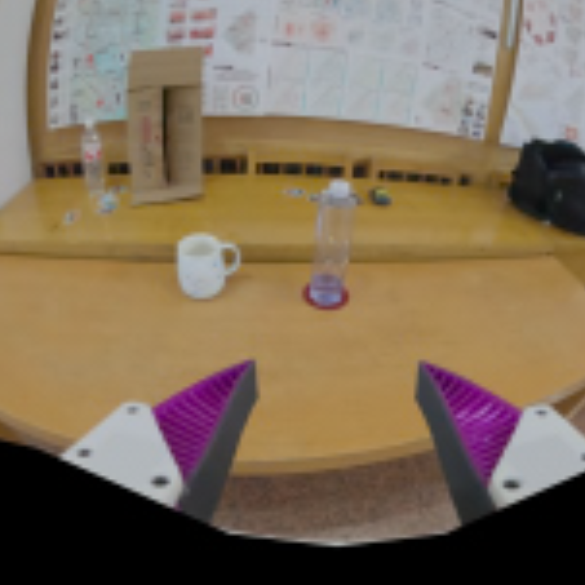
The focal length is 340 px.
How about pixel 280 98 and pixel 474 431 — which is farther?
pixel 280 98

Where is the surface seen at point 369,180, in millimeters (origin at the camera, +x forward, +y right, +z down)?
(1106, 265, -386)

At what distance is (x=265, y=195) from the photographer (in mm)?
924

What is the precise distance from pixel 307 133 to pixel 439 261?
60.4 cm

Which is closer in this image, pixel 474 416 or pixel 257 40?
pixel 474 416

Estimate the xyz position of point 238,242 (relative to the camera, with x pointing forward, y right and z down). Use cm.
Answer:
(71.4, -11.7, -10.5)

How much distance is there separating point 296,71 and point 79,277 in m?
0.848

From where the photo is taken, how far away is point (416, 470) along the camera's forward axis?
1.059 m

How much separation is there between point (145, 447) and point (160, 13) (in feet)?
3.806

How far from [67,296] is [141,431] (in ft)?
2.158

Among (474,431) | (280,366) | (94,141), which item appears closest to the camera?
(474,431)

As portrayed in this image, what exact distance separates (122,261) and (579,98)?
187.5 centimetres

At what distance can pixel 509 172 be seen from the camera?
1.146 m

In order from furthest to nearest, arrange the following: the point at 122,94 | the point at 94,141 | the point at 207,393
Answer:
the point at 122,94 > the point at 94,141 > the point at 207,393

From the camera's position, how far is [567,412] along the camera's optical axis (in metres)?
0.723

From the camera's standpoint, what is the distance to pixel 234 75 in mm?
879

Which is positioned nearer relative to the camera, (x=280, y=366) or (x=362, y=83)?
(x=280, y=366)

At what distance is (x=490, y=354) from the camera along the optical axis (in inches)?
21.52

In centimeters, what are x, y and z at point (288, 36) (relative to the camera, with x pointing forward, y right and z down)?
(81.5, -3.8, -76.4)

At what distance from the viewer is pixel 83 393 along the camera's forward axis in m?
0.435

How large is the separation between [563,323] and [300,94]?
3.278 feet

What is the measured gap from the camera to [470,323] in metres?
0.613

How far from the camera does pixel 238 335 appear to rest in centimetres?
57.5
